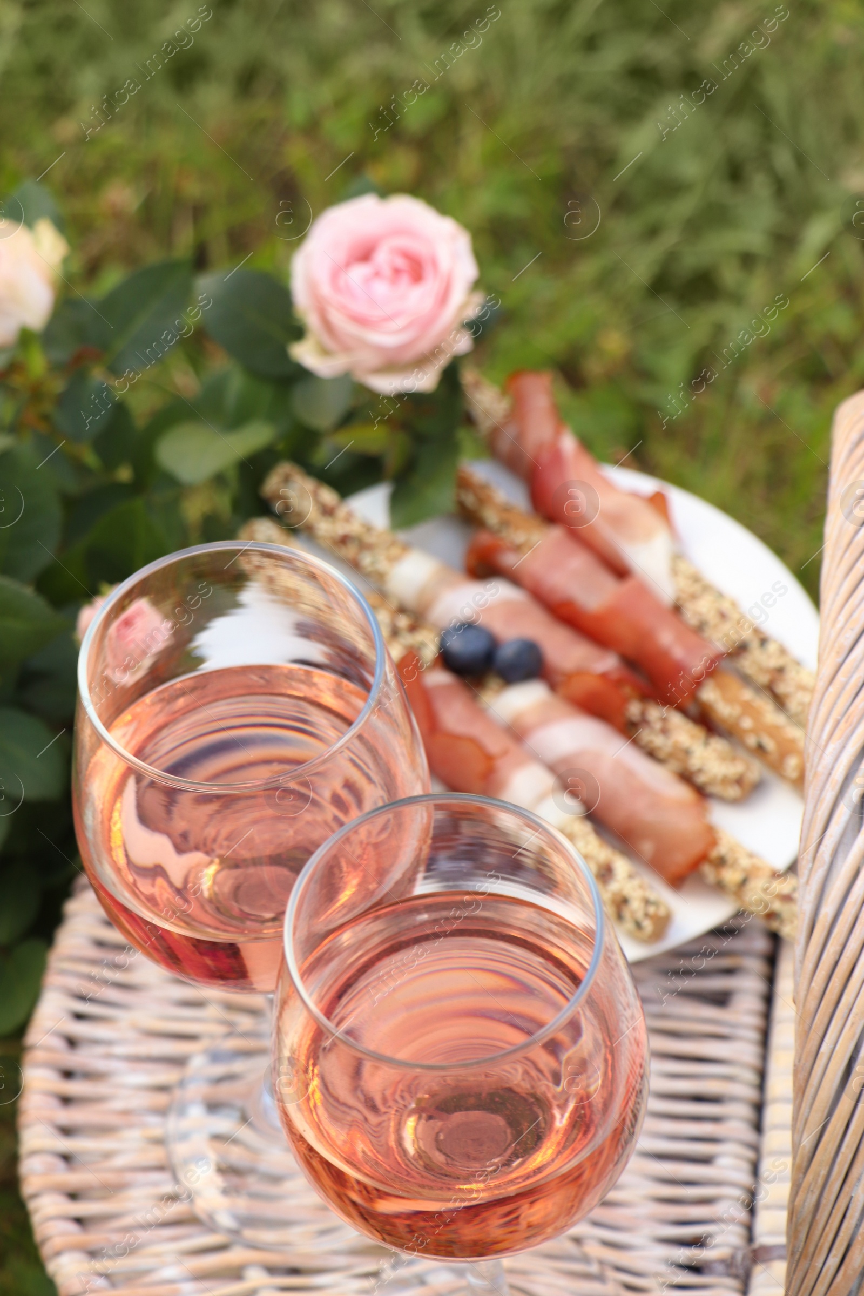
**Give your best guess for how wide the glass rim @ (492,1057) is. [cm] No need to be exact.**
~6 centimetres

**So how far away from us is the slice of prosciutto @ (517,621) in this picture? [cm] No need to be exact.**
~60 centimetres

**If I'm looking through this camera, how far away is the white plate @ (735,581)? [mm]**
~590 millimetres

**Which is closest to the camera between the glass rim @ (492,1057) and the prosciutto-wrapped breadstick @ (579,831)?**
the glass rim

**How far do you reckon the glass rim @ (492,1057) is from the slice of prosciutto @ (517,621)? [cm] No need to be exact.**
~26 centimetres

